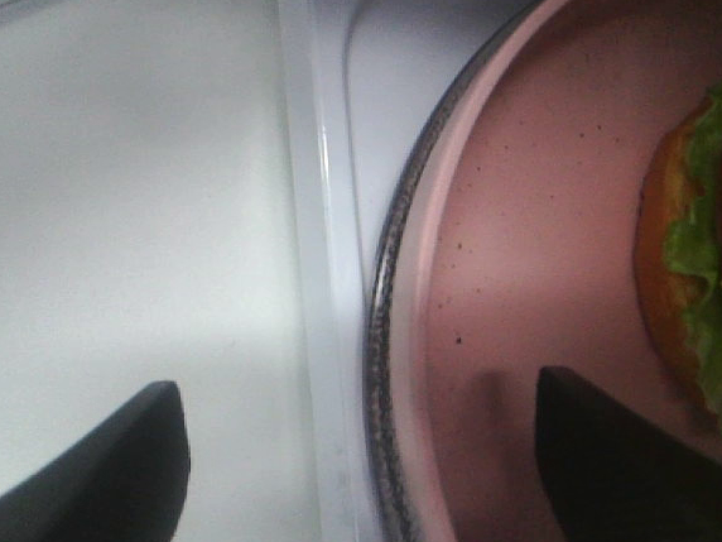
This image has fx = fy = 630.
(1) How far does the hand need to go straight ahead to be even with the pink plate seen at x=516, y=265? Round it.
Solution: Something like 5 centimeters.
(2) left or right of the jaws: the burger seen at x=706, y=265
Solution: Pretty sure it's right.
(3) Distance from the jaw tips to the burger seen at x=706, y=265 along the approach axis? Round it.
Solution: About 3 centimeters along the axis.
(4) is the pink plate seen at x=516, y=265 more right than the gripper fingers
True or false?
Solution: true
